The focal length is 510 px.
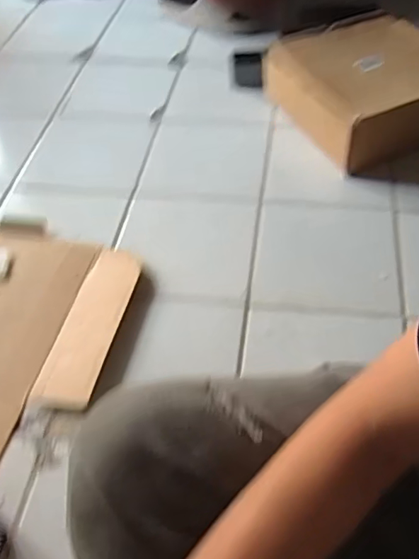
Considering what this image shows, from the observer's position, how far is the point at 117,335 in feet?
2.092

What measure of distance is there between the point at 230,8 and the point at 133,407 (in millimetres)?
1047

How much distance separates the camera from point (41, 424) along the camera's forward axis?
1.918 feet

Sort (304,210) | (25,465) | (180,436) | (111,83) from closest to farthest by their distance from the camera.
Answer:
(180,436), (25,465), (304,210), (111,83)

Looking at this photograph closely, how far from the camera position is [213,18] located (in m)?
1.151

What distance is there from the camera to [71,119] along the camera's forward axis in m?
0.946

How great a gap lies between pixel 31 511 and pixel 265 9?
1.100 meters

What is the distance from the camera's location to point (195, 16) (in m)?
1.162

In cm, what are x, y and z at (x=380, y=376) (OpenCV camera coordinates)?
(9.8, 5.6, 28.1)

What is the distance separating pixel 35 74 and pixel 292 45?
53.7 centimetres

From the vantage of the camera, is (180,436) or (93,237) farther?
(93,237)

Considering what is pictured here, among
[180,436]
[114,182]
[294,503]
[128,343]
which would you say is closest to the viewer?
[294,503]

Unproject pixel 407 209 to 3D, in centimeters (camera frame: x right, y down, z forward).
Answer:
(30.2, -10.5, 75.9)

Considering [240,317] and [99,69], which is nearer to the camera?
[240,317]

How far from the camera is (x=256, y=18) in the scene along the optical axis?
1.148 metres

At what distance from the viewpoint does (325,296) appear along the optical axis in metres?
0.669

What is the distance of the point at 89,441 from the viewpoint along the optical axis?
348mm

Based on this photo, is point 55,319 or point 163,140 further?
point 163,140

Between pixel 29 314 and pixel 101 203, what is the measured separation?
232mm

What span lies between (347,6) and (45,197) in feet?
2.833

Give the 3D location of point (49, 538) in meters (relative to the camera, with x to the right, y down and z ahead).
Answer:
(-0.155, 0.255, 0.502)

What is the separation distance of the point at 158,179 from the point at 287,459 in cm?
62.4

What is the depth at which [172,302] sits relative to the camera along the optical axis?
665 millimetres
